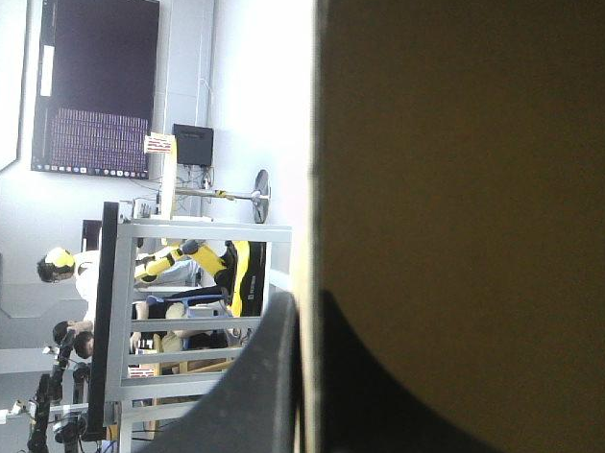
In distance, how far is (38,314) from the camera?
5.03m

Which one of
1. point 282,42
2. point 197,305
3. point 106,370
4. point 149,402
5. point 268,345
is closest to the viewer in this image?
point 268,345

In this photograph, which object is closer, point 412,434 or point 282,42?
point 412,434

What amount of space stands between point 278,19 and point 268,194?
1.29 meters

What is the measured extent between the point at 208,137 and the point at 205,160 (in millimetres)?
265

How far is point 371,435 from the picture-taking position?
6.3cm

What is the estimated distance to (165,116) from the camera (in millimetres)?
5423

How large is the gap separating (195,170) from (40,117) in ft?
5.55

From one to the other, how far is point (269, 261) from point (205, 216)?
8.117 ft

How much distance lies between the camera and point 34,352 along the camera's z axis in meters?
4.95

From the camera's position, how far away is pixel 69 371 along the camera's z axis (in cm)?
334.0

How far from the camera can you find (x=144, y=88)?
533.7cm

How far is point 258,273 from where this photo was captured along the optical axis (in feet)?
11.04

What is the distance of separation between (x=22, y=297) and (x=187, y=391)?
12.782 feet

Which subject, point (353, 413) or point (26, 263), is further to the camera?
point (26, 263)

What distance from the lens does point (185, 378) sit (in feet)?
6.47

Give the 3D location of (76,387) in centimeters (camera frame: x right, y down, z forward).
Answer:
(-153.6, 109.1, 330.9)

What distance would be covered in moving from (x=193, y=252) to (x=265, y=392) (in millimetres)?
3479

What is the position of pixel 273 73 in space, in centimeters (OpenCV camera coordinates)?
(-22.1, -115.9, 353.5)

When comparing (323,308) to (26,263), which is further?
(26,263)

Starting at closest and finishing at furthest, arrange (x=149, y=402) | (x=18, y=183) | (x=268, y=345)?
1. (x=268, y=345)
2. (x=149, y=402)
3. (x=18, y=183)

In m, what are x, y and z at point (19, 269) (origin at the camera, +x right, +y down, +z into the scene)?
(-2.991, 0.449, 5.085)

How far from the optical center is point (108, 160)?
17.373ft
